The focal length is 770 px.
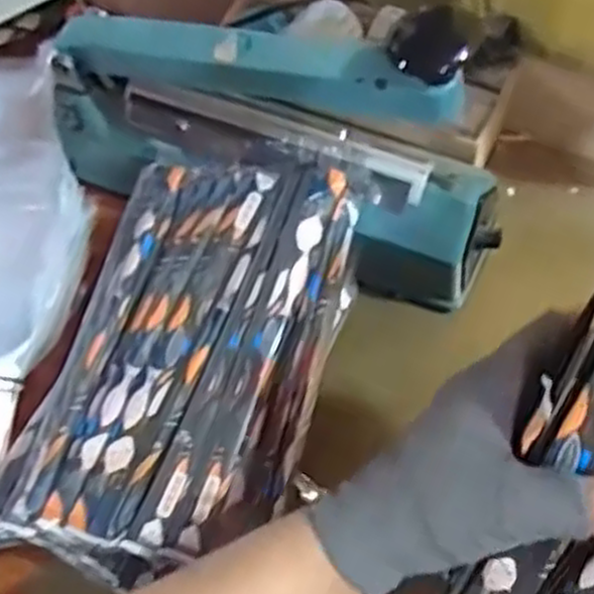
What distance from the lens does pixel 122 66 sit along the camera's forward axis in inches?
20.35

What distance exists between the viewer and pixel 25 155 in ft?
1.867

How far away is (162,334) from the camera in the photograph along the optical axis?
17.02 inches

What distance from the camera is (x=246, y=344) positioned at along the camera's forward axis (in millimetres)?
422

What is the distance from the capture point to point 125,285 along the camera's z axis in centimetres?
46.0

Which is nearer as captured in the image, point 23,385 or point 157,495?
point 157,495

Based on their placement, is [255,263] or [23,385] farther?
[23,385]

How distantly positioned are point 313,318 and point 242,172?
0.102m

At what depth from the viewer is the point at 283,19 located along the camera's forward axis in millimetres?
557

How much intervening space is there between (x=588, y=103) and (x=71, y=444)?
385mm

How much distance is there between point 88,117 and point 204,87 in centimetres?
8.7

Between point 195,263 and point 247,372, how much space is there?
2.96 inches

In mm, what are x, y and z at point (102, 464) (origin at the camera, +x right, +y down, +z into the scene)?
(-104, 90, 406)

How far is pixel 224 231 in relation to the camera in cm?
45.5

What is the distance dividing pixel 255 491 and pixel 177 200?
187 mm

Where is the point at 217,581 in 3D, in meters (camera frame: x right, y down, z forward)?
(-0.032, 0.115, 0.301)

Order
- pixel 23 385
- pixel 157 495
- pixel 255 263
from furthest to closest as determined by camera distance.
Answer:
pixel 23 385 > pixel 255 263 > pixel 157 495

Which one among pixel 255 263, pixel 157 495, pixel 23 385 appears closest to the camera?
pixel 157 495

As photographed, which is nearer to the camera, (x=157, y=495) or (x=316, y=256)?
(x=157, y=495)

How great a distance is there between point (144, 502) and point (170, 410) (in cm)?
5.1

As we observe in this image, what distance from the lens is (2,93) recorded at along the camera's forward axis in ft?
2.102

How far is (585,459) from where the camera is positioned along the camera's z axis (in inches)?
10.58

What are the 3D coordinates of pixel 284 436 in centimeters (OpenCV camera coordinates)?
(-0.7, 7.9, 42.3)
